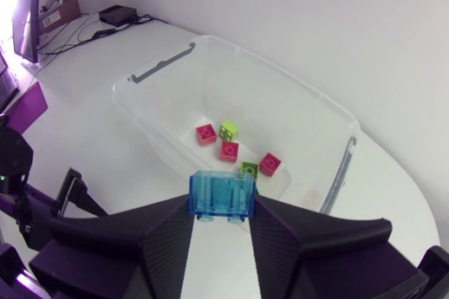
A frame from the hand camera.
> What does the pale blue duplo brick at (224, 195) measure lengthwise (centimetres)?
Around 3.2 cm long.
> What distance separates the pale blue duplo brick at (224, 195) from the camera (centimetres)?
I'd estimate 9.4 cm.
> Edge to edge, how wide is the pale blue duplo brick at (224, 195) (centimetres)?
Looks like 2.2 cm.
